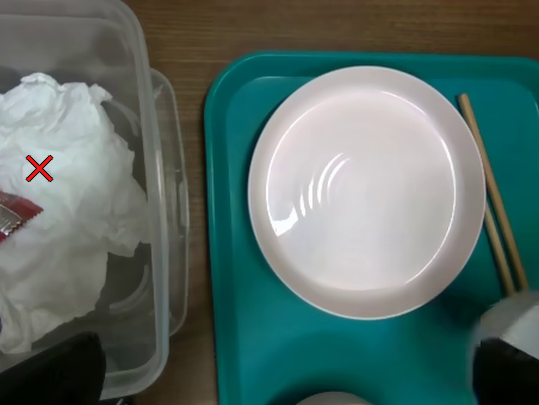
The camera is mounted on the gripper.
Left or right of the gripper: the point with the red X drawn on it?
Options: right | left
left

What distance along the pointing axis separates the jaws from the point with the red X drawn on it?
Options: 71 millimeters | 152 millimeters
152 millimeters

